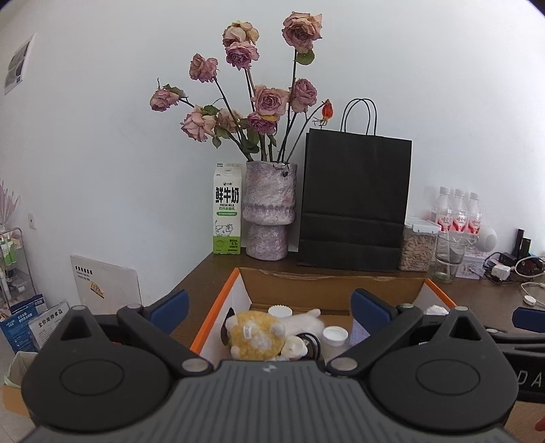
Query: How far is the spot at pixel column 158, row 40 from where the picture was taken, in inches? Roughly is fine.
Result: 25 in.
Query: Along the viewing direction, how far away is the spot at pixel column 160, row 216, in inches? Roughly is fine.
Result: Estimated at 31 in.
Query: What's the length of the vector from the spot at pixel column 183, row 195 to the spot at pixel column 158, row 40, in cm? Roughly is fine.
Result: They're about 57 cm apart.
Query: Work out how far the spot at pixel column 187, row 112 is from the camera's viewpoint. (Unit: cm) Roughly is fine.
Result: Around 69 cm.
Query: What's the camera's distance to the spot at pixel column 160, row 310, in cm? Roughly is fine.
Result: I'd say 11 cm.
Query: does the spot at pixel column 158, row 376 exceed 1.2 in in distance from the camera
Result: Yep.
